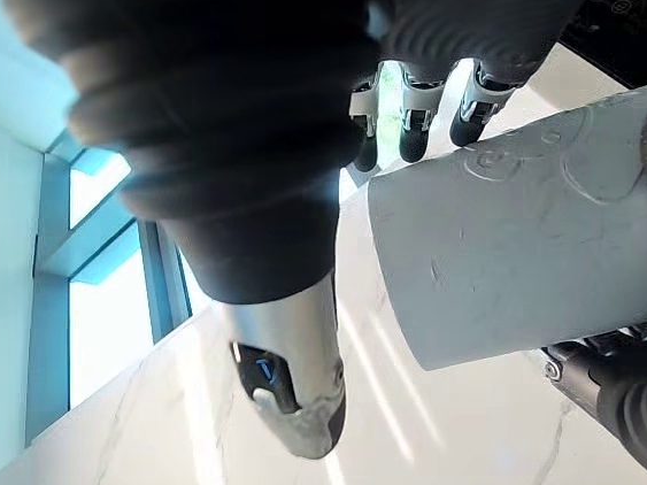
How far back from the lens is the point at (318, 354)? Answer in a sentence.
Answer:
The depth is 79 mm.
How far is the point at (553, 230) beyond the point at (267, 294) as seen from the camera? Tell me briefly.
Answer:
Roughly 32 mm.
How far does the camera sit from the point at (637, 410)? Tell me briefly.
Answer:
91 mm from the camera.
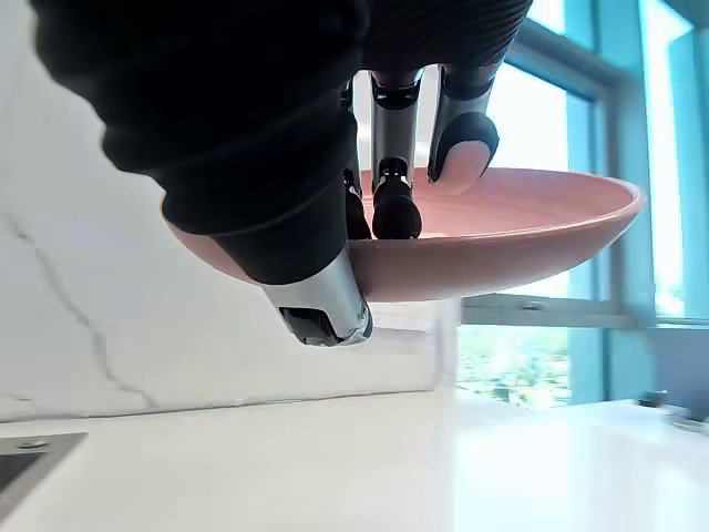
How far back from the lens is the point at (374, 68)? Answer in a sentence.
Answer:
The depth is 72 mm.
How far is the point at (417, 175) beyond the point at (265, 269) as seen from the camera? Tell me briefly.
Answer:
Roughly 145 mm.
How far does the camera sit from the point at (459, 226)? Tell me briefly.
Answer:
197 mm from the camera.
